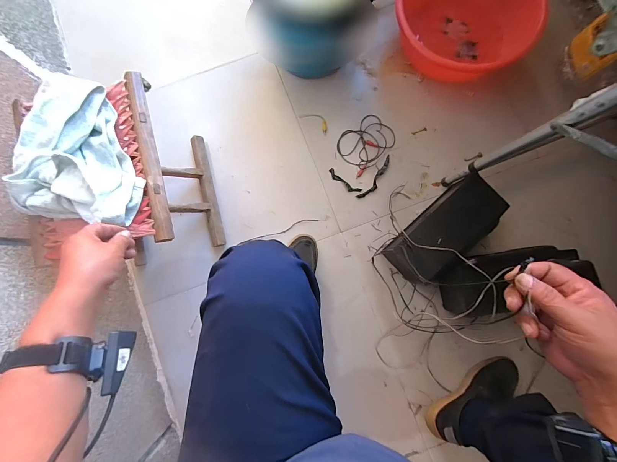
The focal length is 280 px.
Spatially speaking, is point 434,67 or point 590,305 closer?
point 590,305

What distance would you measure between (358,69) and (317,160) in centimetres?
30.4

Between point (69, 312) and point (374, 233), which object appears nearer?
point (69, 312)

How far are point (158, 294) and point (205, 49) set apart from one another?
75.6cm

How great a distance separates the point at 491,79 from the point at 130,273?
115.9 cm

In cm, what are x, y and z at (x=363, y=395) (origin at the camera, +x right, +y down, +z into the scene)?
(14.3, 42.8, 72.8)

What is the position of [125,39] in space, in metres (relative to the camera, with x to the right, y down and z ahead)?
(-0.551, -0.576, 0.842)

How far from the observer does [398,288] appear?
29.11 inches

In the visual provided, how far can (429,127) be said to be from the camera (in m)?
0.810

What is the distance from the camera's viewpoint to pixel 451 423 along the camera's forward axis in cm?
63.0

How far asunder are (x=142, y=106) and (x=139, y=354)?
602mm

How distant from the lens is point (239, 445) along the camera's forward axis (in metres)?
0.277

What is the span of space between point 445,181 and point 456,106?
0.839ft

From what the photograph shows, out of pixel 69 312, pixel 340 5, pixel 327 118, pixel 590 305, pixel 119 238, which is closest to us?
pixel 590 305

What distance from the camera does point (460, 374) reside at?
0.720 meters

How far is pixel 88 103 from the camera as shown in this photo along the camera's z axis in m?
0.485

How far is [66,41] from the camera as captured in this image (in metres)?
0.823

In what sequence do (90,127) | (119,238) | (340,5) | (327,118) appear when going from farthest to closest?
(327,118) → (340,5) → (90,127) → (119,238)

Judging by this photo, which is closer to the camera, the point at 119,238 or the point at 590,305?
the point at 590,305

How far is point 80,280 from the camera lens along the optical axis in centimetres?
33.4

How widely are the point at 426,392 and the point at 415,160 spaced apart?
61.8 centimetres

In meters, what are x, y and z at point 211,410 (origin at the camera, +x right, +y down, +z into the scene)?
(-0.097, 0.181, 0.282)

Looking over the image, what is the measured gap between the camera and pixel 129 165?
1.634 ft
